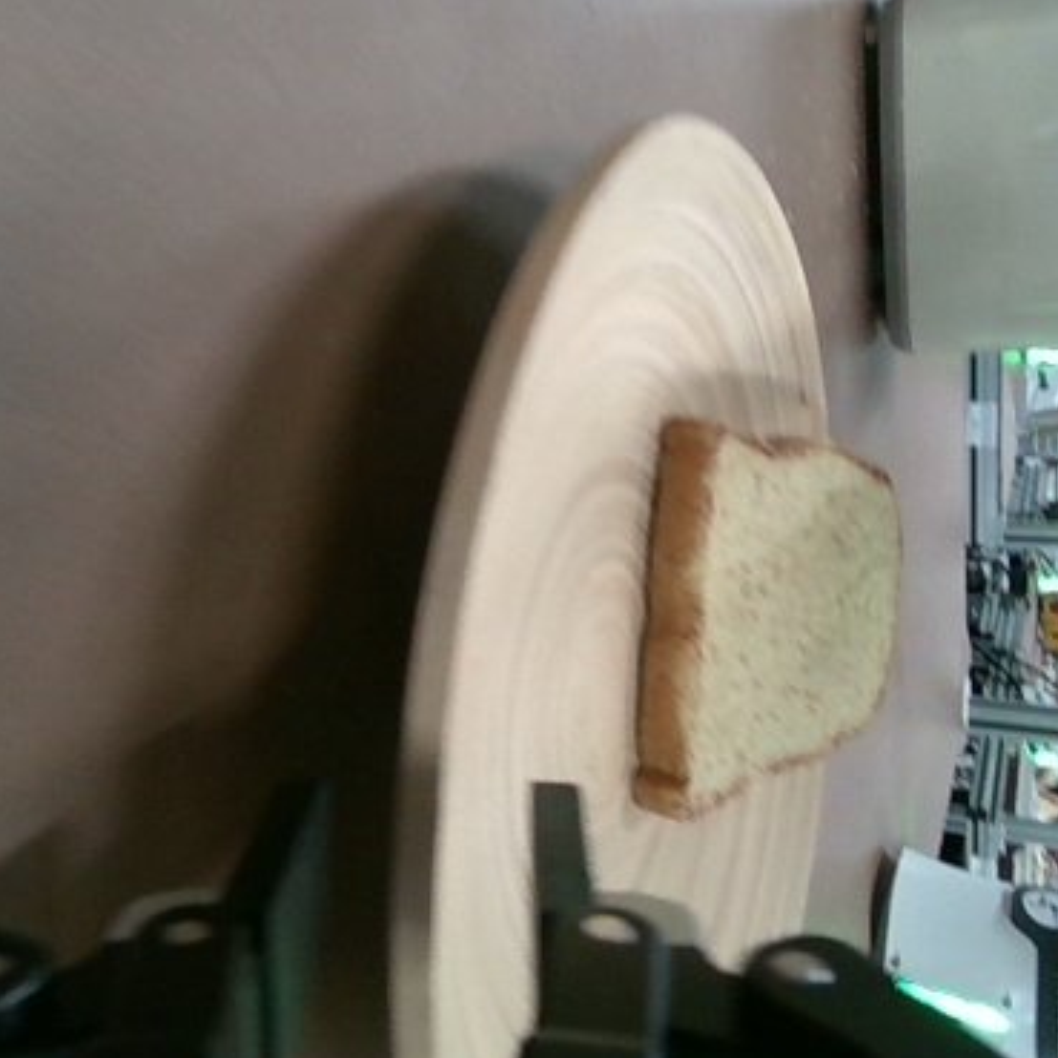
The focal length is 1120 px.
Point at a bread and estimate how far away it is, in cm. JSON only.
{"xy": [778, 534], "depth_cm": 34.6}
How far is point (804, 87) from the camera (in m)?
0.567
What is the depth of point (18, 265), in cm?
15.2
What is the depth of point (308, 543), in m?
0.211
